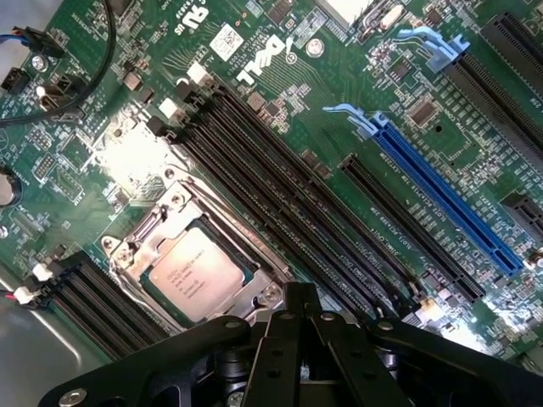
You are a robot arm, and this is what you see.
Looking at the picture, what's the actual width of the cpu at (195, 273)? approximately 3.8 cm
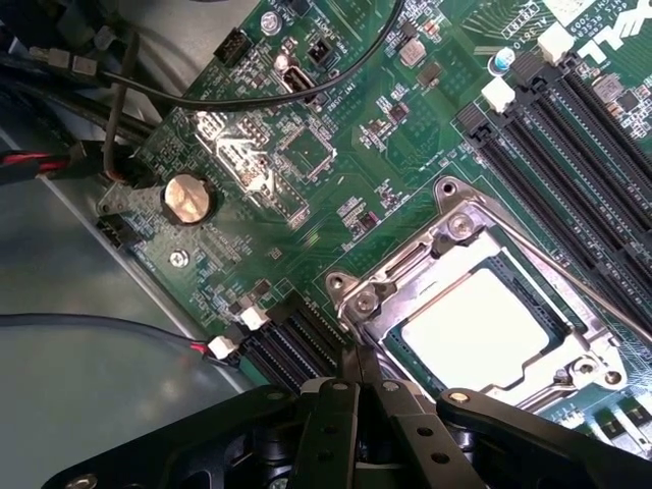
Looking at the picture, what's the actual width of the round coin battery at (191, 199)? approximately 2.1 cm
